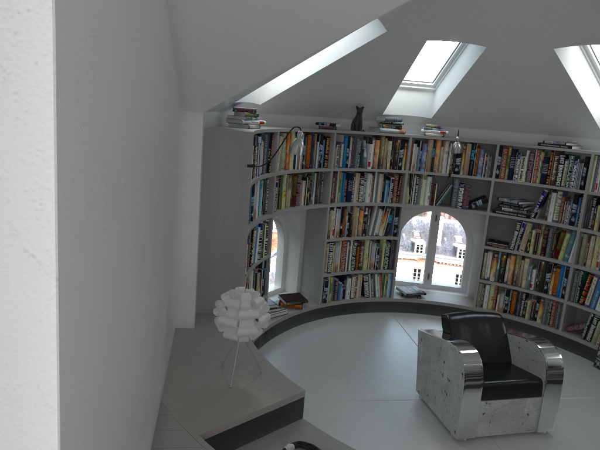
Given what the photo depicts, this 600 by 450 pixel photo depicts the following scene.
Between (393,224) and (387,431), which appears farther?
(393,224)

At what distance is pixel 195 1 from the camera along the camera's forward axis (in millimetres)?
2133

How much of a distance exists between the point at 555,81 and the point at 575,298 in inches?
86.8

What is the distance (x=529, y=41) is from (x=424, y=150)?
158 cm

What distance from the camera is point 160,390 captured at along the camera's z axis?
272cm

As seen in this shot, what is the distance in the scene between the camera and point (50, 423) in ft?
2.84

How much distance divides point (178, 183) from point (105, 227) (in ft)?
6.93

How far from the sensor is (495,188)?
5.93 m

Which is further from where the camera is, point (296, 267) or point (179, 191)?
point (296, 267)

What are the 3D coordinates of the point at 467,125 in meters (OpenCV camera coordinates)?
(1.90, -1.13, 5.88)

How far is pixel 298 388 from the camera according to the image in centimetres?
296

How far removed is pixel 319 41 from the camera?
7.97ft

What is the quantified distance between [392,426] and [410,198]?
2731mm

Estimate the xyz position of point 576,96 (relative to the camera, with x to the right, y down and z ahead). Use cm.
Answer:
(261, -121, 487)

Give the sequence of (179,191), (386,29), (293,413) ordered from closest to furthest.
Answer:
(293,413)
(179,191)
(386,29)

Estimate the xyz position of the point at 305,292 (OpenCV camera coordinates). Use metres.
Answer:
(0.07, 0.75, 5.83)

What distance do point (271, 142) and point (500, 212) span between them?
2746 millimetres

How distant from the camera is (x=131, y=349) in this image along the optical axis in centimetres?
163

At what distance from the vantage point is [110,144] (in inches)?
45.3

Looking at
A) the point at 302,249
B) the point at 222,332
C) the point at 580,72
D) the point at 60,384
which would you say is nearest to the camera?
the point at 60,384

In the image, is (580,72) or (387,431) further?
(580,72)

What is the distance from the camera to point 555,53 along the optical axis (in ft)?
14.7

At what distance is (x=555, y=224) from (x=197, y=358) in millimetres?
4012
